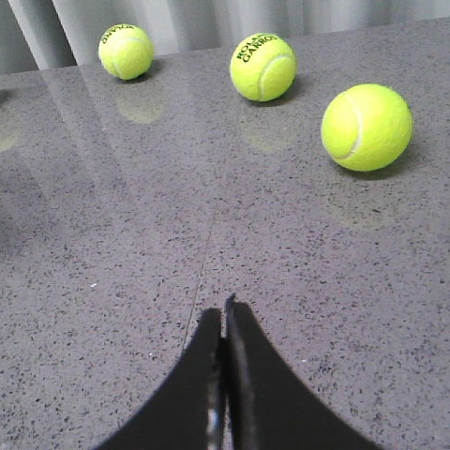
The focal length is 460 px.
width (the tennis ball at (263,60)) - 6.6 cm.
